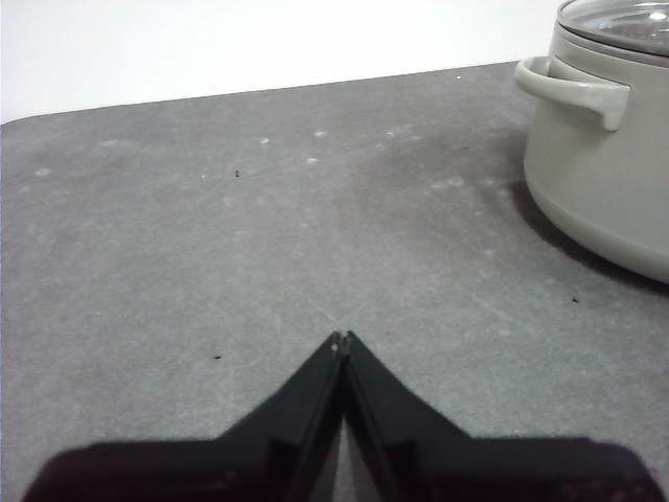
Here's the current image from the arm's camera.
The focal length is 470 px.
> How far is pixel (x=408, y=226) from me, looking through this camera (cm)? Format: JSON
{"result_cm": 37.4}
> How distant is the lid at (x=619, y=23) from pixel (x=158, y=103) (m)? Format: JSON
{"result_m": 0.584}
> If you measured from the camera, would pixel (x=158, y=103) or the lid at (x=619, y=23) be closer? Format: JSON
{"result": "lid at (x=619, y=23)"}
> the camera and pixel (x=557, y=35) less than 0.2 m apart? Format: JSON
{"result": false}
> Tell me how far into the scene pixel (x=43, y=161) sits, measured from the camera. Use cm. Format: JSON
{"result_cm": 53.7}
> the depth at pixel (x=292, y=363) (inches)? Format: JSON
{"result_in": 10.5}
